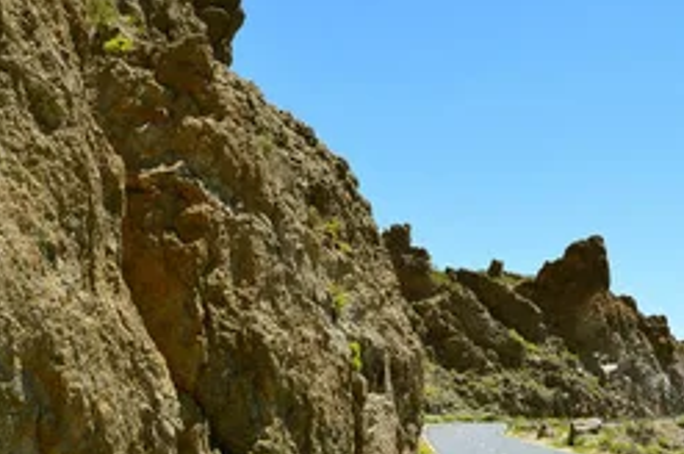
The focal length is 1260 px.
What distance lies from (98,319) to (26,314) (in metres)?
1.63

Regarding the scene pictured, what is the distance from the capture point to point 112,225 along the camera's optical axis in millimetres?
17835

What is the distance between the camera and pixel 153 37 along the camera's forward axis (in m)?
23.5

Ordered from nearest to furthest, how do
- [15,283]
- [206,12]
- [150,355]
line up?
[15,283] < [150,355] < [206,12]

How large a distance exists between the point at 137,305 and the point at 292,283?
425 centimetres

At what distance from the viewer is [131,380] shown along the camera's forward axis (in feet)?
54.2

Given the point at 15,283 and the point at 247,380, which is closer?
the point at 15,283

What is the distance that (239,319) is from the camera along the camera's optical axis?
66.0 ft

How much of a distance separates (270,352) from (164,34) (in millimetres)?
7045

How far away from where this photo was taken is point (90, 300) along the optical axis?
634 inches

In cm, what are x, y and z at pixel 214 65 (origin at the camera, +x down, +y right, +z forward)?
(-285, -223, 2328)

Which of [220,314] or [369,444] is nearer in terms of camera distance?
[220,314]

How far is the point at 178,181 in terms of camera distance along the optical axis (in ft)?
67.2

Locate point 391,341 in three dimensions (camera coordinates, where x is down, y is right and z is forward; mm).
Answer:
(2595, 1122, 28442)

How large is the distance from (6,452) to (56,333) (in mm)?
1652

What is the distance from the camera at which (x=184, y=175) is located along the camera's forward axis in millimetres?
20713

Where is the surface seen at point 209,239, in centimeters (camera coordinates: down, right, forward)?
(22, -205, 2009)

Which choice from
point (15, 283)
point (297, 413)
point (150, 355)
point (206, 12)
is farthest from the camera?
point (206, 12)

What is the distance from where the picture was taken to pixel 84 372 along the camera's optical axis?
15226mm

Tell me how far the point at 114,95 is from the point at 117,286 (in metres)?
4.44

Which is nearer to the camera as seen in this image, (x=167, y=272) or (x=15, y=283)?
(x=15, y=283)

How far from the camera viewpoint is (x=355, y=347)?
24880 mm

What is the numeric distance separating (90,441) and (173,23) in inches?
449
